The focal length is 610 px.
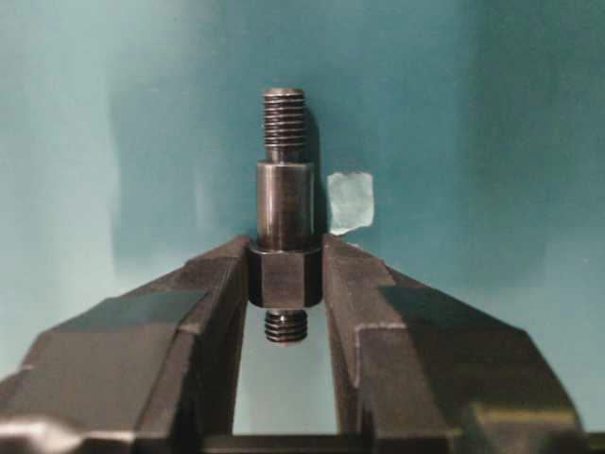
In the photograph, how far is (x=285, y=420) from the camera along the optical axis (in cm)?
17.6

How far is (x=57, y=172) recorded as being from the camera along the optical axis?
157 millimetres

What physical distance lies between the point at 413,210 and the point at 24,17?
4.15 inches

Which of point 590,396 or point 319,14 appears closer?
point 319,14

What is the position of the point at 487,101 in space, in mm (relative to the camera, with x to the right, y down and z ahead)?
(46, -33, 149)

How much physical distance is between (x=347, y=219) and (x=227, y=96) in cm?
4.3

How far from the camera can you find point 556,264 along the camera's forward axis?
16.2 cm

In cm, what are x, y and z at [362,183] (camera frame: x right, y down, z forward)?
(1.6, -1.3, 15.5)

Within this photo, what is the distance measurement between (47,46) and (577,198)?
0.447 ft

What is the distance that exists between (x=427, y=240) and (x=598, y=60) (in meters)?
0.059

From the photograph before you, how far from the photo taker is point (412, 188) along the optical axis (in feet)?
0.511

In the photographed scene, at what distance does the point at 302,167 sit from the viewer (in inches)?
6.11

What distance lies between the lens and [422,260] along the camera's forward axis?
16.2 centimetres

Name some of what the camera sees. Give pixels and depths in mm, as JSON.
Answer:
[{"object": "shaft", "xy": [285, 213], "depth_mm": 155}]

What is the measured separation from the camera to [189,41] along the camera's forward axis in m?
0.146

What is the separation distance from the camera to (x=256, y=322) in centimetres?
17.2
